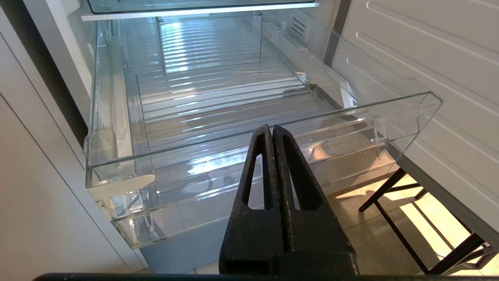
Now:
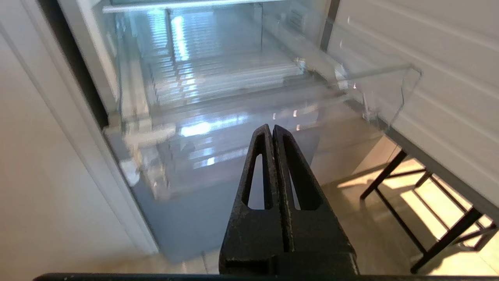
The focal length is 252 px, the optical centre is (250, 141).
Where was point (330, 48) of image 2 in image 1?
[335, 61]
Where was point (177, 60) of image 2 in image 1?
[168, 71]
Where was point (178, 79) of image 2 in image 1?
[169, 93]
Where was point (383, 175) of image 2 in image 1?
[383, 189]
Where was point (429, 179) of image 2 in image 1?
[429, 191]
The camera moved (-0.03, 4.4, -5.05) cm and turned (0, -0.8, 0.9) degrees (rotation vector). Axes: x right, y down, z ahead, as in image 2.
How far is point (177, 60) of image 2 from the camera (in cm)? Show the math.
Same point in image 1: (168, 71)
Lens distortion: small
Without the rotation = (168, 71) rotated by (0, 0.8, -0.9) degrees = (171, 73)
Parallax in y = 73 − 60 = 13 px
Pixels from centre = 73 − 141 = -68 px
Depth = (focal length × move down − pixels from centre × move ahead) / parallax = (252 × 4.4 − (-68) × (-5.05)) / 13 = (1108.8 − 343.4) / 13 = 765.4 / 13 = 58.9 cm
